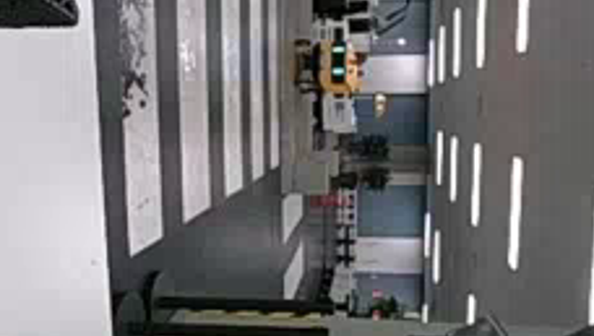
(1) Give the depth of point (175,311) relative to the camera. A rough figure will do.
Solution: 293 cm, roughly.
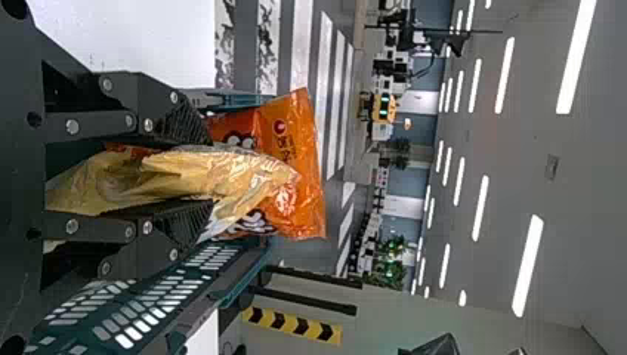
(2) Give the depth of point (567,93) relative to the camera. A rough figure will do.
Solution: 329 cm, roughly.
